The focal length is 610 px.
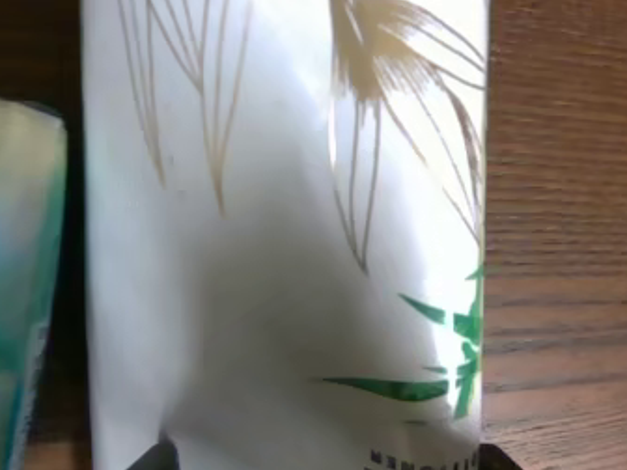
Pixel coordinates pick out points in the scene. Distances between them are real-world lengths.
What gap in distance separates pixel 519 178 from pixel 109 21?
8.8 cm

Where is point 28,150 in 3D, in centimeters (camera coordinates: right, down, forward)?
(-3.3, -1.0, 7.0)

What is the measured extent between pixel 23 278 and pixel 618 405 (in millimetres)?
147

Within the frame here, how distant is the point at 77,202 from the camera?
0.10 meters

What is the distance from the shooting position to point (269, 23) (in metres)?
0.07

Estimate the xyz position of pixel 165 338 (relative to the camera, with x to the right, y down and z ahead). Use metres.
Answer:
(-0.022, 0.015, 0.088)

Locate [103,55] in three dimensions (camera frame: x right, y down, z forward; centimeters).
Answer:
(-2.9, -2.5, 8.4)

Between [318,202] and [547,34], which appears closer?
[318,202]

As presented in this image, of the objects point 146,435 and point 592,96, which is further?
point 592,96

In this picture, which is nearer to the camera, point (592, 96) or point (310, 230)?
point (310, 230)

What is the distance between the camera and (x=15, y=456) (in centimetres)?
7.7

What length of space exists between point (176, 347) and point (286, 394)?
18 millimetres

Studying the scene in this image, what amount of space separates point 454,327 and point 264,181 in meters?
0.03

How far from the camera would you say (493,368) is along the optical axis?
137 mm

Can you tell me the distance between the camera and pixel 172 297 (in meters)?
0.09

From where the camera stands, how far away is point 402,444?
7.7 centimetres

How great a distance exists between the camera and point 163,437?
0.299ft

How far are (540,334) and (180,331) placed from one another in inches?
3.56

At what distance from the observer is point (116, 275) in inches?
3.52

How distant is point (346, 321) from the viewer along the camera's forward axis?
7.7 centimetres

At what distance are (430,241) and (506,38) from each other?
69mm
